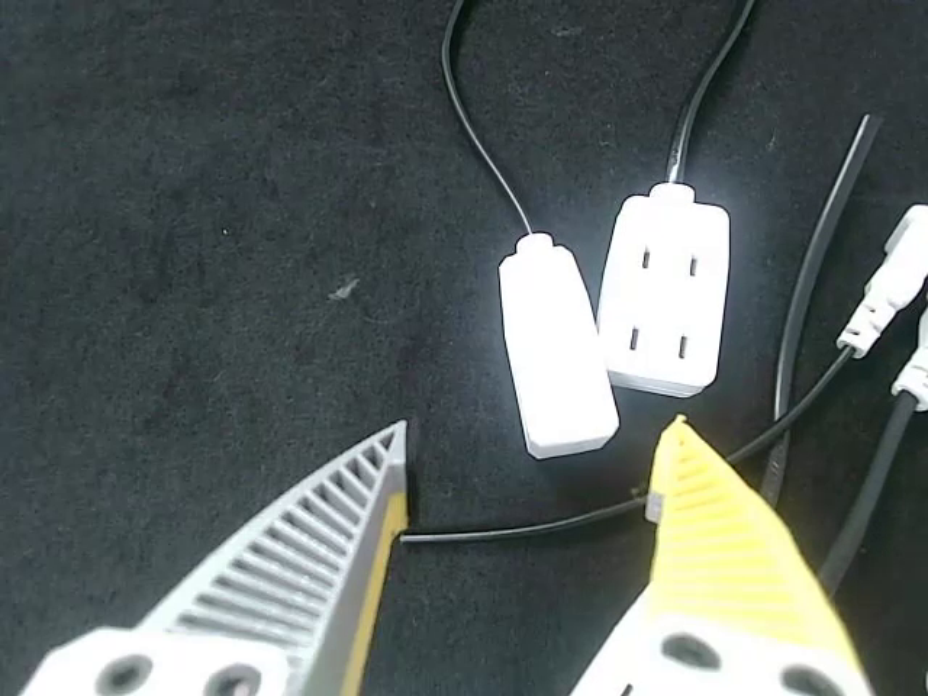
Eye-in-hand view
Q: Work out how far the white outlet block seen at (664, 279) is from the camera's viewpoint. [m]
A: 0.160 meters
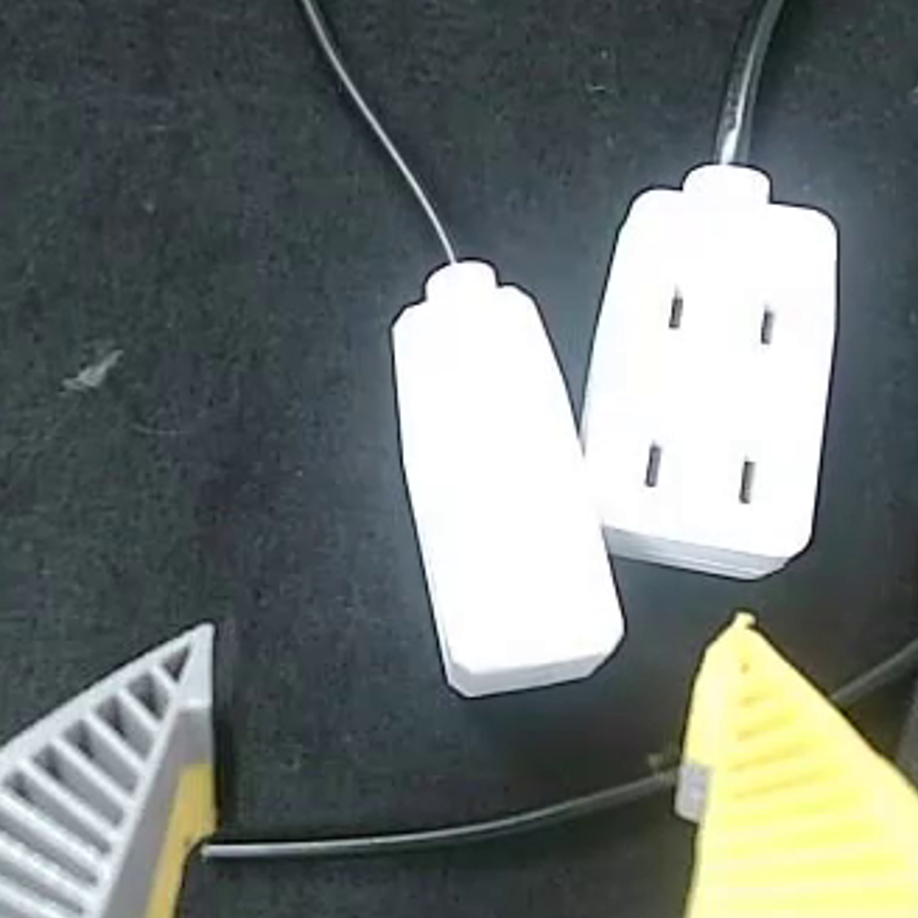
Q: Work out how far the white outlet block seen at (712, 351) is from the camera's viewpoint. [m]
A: 0.161 meters
